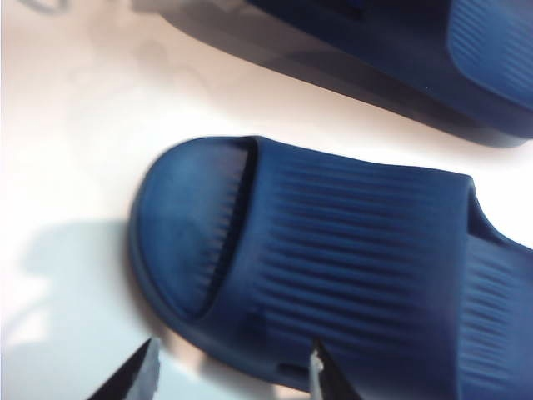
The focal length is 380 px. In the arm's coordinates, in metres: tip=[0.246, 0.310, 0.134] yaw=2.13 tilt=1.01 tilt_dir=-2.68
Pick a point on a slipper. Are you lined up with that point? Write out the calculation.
Slipper: at (269, 246)
Going straight down, the gripper lands at: (224, 362)
Offset right in the picture ≈ 0.014 m
Offset up in the picture ≈ 0.042 m
Picture right, in the arm's axes = (cos(yaw), sin(yaw)) = (cos(2.13), sin(2.13)) = (-0.531, 0.848)
Picture up, in the arm's axes = (-sin(yaw), cos(yaw)) = (-0.848, -0.531)
Move = offset right × picture right + offset up × picture up = 0.014 × (-0.531, 0.848) + 0.042 × (-0.848, -0.531) = (-0.043, -0.010) m
Goal = tip + move = (0.246, 0.310) + (-0.043, -0.010) = (0.203, 0.300) m
Distance to move = √((-0.043)² + (-0.010)²) = 0.044 m
Lined up (within 0.02 m)? 0.044 ≥ 0.02, so no
